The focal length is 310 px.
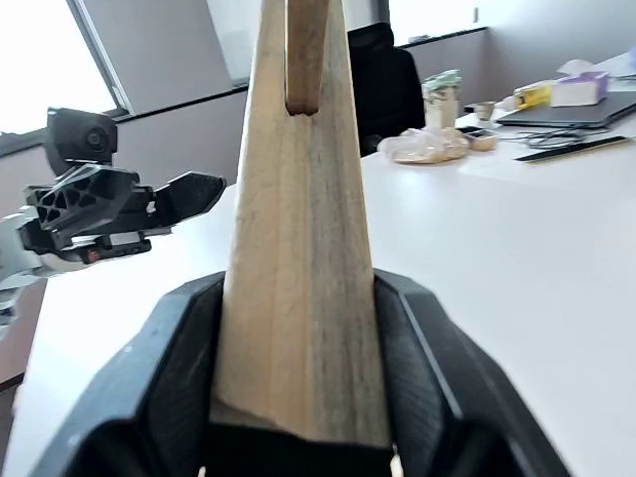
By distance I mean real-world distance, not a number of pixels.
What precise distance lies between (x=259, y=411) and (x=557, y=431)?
0.240m

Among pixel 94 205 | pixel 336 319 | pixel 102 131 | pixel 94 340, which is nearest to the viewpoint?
pixel 336 319

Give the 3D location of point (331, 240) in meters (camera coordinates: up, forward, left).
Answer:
(-0.001, 0.088, -0.004)

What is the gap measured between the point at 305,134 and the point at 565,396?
26.6 cm

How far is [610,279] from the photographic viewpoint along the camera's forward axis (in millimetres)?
310

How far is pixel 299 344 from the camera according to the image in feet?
0.238

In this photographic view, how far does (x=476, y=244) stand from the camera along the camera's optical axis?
0.408 m

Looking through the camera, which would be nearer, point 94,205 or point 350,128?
point 350,128

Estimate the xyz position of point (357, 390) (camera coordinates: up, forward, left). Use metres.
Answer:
(-0.035, 0.070, -0.009)

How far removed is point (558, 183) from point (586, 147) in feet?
0.583

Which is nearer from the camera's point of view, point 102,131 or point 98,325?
point 102,131

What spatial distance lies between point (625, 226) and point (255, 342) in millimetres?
485

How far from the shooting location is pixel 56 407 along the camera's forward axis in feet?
1.009

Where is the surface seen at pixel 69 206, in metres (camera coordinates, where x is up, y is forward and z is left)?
(0.020, 0.196, 0.158)

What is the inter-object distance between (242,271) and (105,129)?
0.884 feet

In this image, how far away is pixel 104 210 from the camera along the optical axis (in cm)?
19.5

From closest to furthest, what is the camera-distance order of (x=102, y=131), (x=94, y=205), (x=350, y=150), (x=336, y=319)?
(x=336, y=319), (x=350, y=150), (x=94, y=205), (x=102, y=131)

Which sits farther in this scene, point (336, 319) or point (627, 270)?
point (627, 270)

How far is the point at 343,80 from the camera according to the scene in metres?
0.116

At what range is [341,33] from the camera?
5.10 inches

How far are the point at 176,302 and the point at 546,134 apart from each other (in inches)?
33.17

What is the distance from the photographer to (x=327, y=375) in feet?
0.231

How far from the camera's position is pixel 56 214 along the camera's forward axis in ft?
0.660
